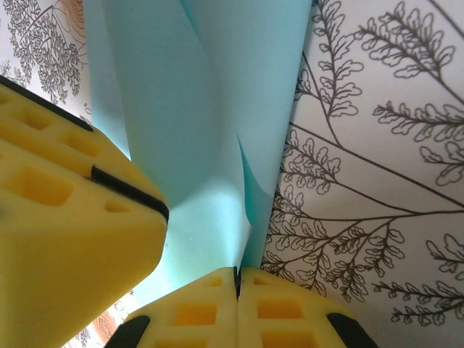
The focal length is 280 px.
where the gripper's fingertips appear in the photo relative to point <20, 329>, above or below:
above
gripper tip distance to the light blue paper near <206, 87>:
6.2 cm
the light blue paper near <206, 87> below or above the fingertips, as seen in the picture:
above
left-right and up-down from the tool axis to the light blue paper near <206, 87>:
0.9 cm left, 6.0 cm up
